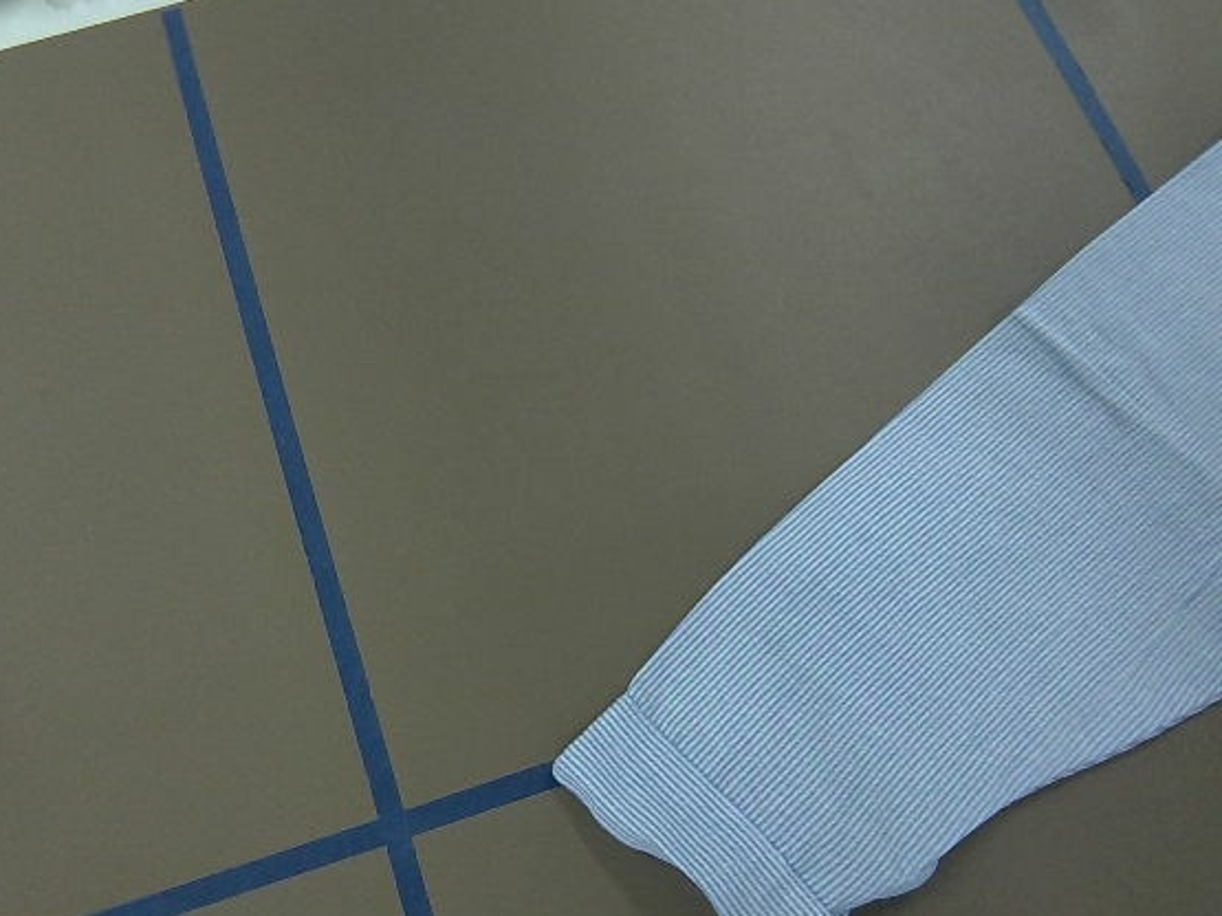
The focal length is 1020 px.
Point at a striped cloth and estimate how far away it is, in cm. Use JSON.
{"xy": [985, 611], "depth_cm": 40.4}
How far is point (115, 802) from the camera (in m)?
0.385
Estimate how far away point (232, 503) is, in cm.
42.0
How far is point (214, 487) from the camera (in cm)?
42.2
